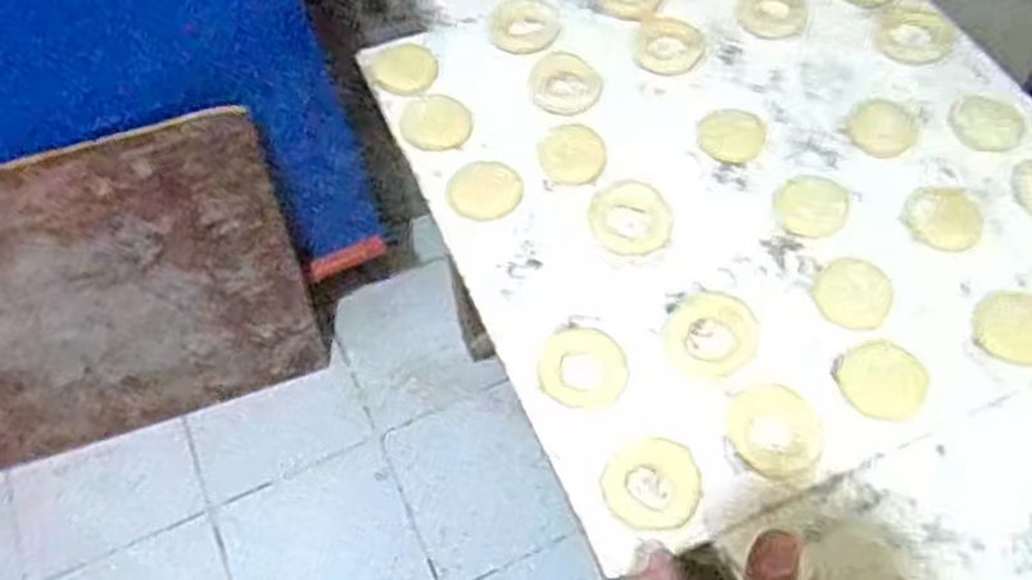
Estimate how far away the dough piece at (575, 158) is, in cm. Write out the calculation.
Opposite edges: (538, 154), (606, 154)
Real span ~ 6.3 cm
Span in pixels = 606 - 538 = 68 px
Focal length ~ 860 px
Depth = focal length * real span / span in pixels = 860 * 6.3 / 68 = 79.7 cm
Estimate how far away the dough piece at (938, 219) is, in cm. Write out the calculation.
Opposite edges: (903, 217), (983, 218)
Real span ~ 6.9 cm
Span in pixels = sqrt((983 - 903)**2 + (218 - 217)**2) = 80 px
Depth = focal length * real span / span in pixels = 860 * 6.9 / 80 = 74.2 cm
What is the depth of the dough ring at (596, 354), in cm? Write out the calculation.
Opposite edges: (537, 368), (628, 368)
Real span ~ 7.2 cm
Span in pixels = 628 - 537 = 91 px
Depth = focal length * real span / span in pixels = 860 * 7.2 / 91 = 68.0 cm
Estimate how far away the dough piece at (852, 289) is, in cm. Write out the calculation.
Opposite edges: (811, 293), (893, 293)
Real span ~ 6.8 cm
Span in pixels = 893 - 811 = 82 px
Depth = focal length * real span / span in pixels = 860 * 6.8 / 82 = 71.3 cm
